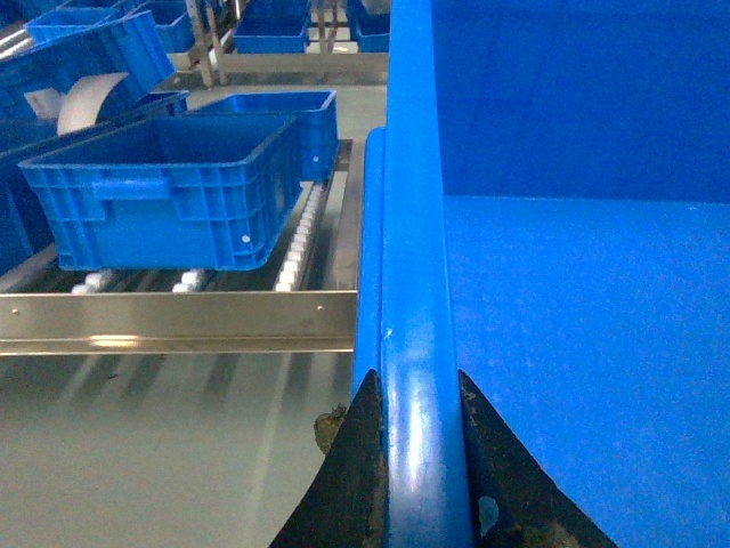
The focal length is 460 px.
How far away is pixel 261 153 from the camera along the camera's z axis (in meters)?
0.635

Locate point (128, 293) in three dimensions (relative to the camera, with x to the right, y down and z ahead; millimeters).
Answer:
(-324, 13, 599)

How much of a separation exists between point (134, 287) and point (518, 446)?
2.407 ft

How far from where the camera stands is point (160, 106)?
1.027 m

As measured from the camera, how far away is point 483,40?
0.226m

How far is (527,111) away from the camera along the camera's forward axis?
0.266 m

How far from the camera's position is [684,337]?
272 millimetres

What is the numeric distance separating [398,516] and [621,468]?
0.205 meters

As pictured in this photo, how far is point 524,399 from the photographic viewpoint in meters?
0.246

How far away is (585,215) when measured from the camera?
314 millimetres

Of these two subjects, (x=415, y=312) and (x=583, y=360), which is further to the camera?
(x=583, y=360)

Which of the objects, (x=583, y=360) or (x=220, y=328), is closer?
(x=583, y=360)

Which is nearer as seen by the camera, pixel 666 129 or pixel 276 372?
pixel 666 129

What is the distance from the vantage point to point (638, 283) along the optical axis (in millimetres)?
290

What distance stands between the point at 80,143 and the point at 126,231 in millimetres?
239

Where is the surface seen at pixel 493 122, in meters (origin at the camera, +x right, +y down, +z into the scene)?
(0.070, -0.096, 0.275)

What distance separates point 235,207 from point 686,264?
0.528 meters

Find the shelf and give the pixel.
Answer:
(308, 230)
